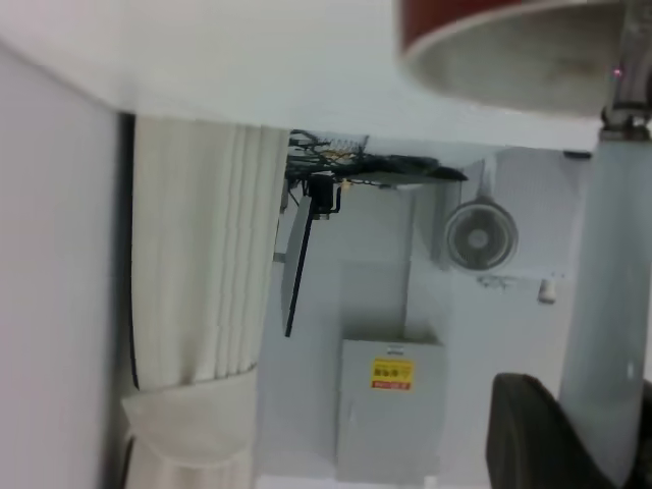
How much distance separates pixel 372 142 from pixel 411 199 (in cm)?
217.1

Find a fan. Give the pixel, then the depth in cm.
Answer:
(480, 236), 313.3 cm

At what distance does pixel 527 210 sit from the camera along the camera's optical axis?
332.7 cm

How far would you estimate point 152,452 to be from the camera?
80.5 cm

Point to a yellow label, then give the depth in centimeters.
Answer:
[391, 374], 357.1 centimeters

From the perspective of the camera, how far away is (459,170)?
1.889 metres

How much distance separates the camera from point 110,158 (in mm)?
690

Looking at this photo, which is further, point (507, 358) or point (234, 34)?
point (507, 358)

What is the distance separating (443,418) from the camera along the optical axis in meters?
3.561

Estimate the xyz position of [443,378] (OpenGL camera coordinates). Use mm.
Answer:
(704, -740, -3564)

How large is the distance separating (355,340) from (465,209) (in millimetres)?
1030

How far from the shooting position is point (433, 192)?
3.554m

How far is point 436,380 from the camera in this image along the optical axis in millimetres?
3565

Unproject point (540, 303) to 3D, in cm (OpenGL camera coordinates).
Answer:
(124.8, -30.5, -354.3)

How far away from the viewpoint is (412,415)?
3.566 metres

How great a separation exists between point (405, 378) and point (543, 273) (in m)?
0.961

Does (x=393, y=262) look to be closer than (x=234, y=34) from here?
No

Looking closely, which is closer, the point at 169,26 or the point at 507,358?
the point at 169,26

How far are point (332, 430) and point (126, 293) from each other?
298.2 centimetres
